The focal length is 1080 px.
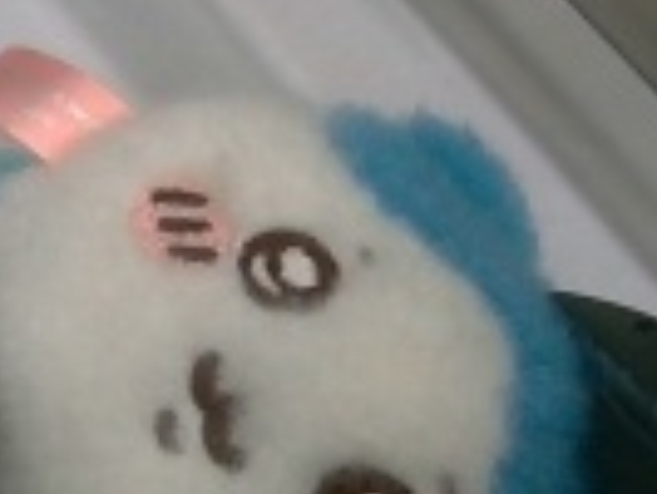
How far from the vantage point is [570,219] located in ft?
0.481

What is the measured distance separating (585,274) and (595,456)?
0.058 m

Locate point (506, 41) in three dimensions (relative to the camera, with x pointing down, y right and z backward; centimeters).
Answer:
(-2.9, 2.5, -16.1)

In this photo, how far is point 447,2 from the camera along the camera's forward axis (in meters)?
0.162

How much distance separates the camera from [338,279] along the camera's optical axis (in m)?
0.088

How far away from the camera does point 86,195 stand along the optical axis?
9.1cm

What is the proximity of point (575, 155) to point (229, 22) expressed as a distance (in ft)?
0.167

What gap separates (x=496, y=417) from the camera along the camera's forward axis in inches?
3.35

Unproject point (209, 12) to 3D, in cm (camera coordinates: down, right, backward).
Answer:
(-3.3, -1.7, -15.1)

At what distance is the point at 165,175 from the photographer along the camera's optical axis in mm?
92

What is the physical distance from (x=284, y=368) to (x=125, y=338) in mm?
13

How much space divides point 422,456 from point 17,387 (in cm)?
3.2

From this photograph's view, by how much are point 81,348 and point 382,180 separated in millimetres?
30

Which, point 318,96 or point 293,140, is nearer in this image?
point 293,140

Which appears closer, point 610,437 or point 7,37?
point 610,437

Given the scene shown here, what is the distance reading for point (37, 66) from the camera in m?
0.104

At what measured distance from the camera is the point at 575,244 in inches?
5.69

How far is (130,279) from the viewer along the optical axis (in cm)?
8.6

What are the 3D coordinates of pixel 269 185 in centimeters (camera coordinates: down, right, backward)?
(-0.5, -0.5, -9.2)
